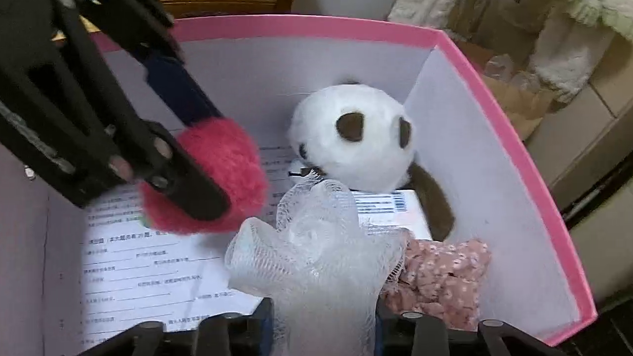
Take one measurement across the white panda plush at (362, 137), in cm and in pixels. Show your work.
Physical span ≈ 7.9 cm
Edges: (290, 126), (413, 146)
Span in the image = √((413 − 290)² + (146 − 126)²) = 125 px
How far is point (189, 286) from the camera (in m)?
0.211
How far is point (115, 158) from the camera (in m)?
0.092
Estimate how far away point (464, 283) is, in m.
0.190
